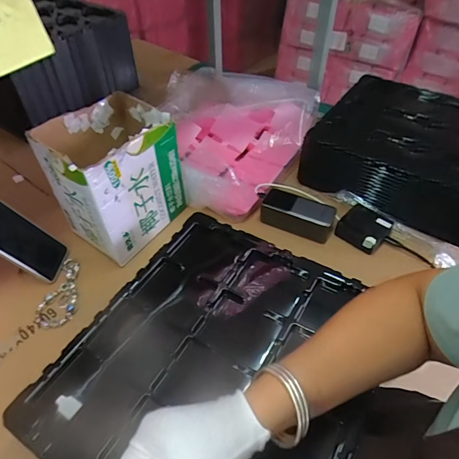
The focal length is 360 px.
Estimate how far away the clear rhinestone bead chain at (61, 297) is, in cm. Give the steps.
Endpoints: (78, 261), (39, 327)
Physical size: about 12.4 cm
Size in pixels = sqrt((78 - 39)^2 + (327 - 261)^2) = 77 px
Depth = focal length * physical size / size in pixels = 360 * 12.4 / 77 = 58.0 cm
